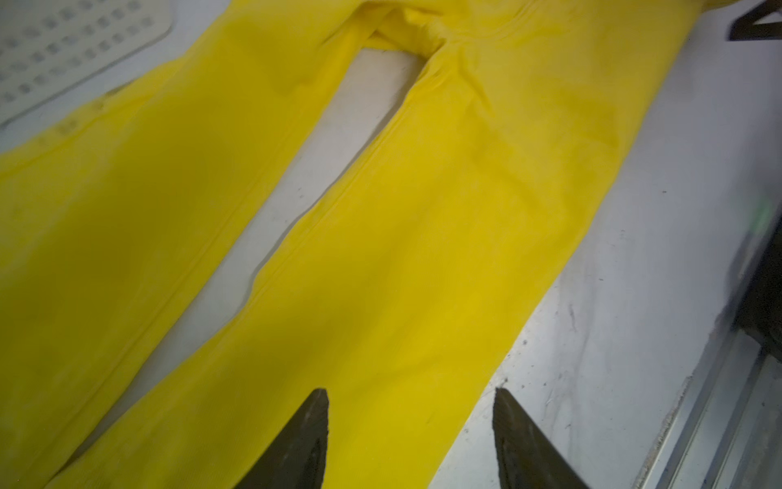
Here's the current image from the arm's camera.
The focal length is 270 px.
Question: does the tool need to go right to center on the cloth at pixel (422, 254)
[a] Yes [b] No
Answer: [a]

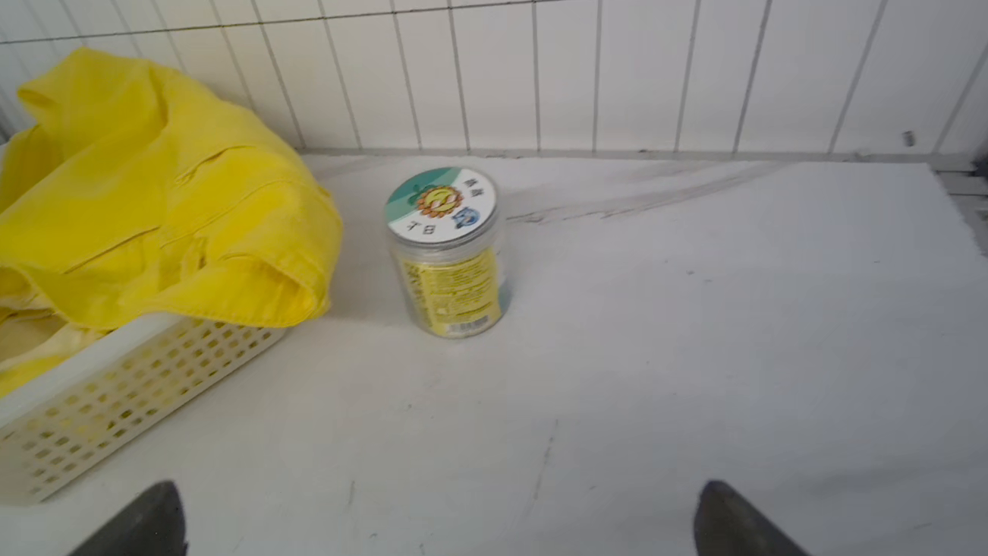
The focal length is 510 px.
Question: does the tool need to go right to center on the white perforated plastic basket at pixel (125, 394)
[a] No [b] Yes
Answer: [a]

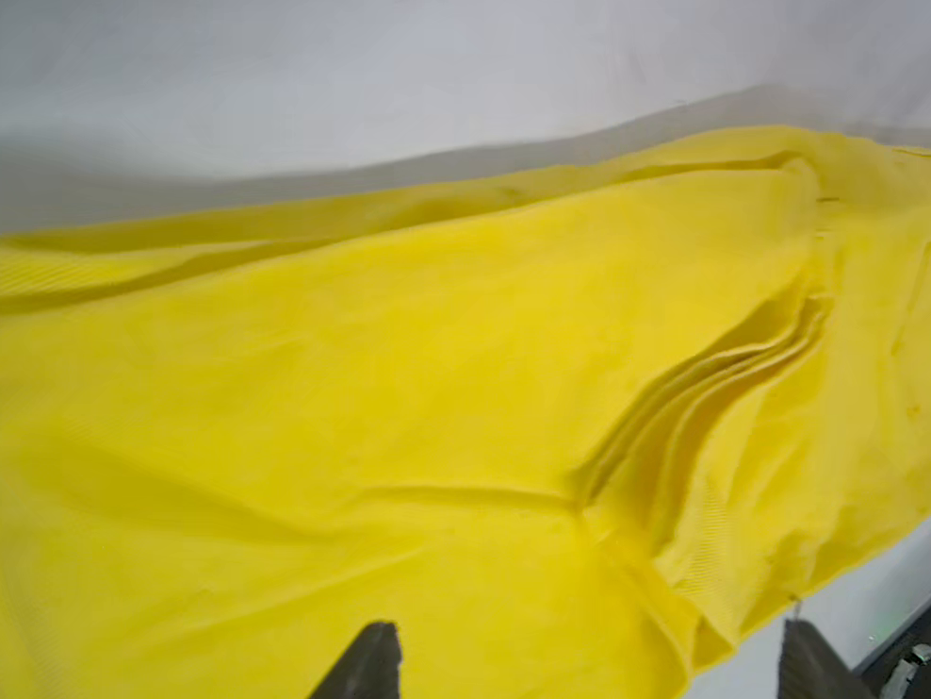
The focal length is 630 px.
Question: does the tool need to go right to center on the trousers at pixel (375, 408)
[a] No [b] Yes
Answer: [a]

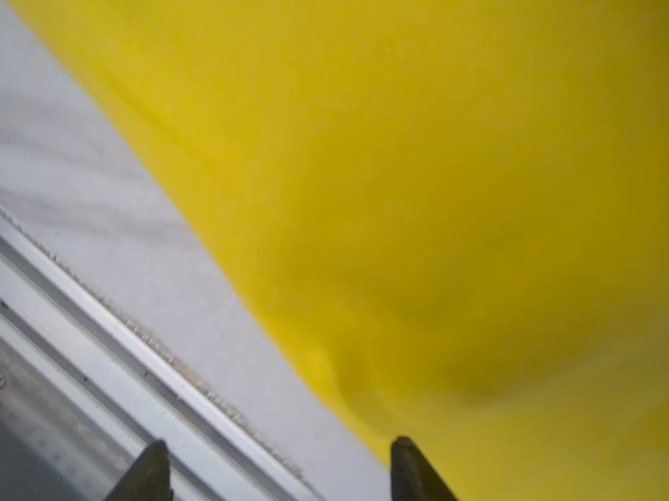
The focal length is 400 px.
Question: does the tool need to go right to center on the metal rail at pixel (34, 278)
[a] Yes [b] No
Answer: [b]

